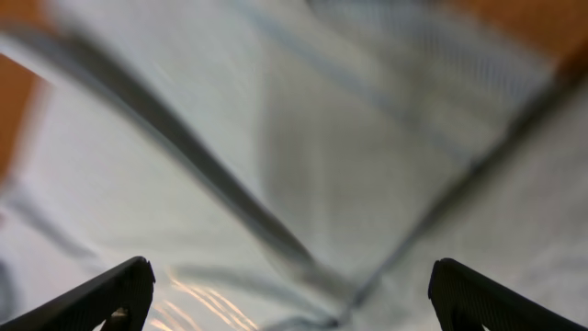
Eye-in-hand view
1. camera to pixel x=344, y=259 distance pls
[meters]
Depth: 0.170m.
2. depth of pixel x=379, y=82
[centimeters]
About 12.8cm.
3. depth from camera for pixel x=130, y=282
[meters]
Depth: 0.082m.
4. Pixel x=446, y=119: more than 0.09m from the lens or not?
Yes
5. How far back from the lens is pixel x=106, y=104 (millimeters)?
Looks like 174mm.
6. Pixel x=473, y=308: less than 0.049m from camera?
No
